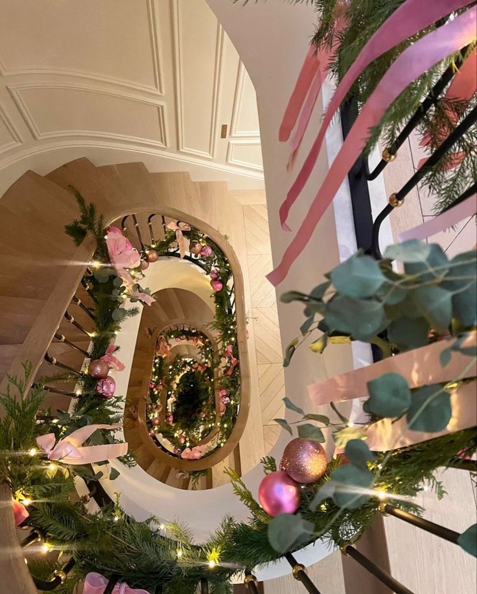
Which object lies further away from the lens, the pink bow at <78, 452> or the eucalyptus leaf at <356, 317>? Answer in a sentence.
Of the pair the pink bow at <78, 452> and the eucalyptus leaf at <356, 317>, the one farther out is the pink bow.
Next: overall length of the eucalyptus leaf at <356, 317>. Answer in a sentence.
Tip to tip, the eucalyptus leaf at <356, 317> measures about 61 mm.
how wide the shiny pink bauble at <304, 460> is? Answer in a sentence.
From the image, the width of the shiny pink bauble at <304, 460> is estimated at 81 mm.
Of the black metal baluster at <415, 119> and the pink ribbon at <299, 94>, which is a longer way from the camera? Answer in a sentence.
Of the black metal baluster at <415, 119> and the pink ribbon at <299, 94>, the one farther from the camera is the pink ribbon.
